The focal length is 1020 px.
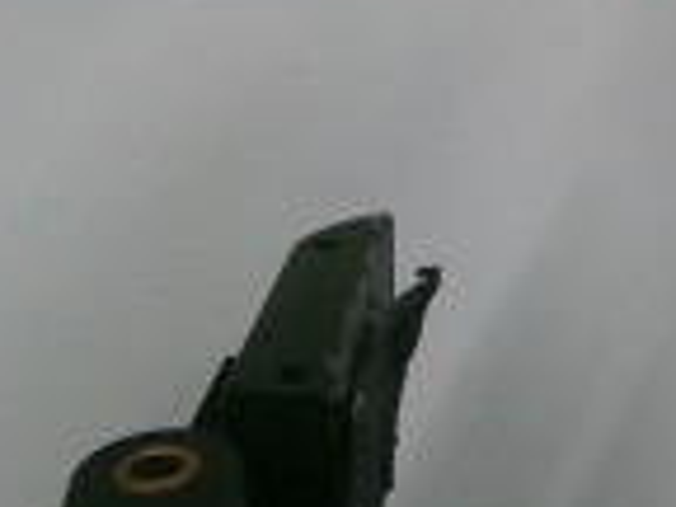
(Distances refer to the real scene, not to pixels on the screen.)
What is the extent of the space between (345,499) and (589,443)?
103 millimetres

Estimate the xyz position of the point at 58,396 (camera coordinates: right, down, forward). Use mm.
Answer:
(-46, 24, 180)

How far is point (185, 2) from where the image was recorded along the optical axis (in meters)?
0.22

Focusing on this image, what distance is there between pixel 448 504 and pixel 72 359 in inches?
2.71

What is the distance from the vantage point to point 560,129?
0.20 m

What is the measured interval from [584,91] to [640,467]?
3.03 inches

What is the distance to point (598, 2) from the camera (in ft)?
0.69

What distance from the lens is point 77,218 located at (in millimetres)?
195

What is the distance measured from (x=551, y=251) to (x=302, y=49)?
0.217 ft

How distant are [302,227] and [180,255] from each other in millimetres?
22

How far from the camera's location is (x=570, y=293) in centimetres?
18.2

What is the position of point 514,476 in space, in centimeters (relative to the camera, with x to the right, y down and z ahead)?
(3.0, 3.7, 16.8)

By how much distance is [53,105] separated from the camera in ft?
0.68

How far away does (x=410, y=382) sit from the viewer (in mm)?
177

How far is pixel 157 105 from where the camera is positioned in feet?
0.68

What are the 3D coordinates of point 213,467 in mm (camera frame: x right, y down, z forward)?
(-8, 15, 72)

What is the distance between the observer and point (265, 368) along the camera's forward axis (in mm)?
79
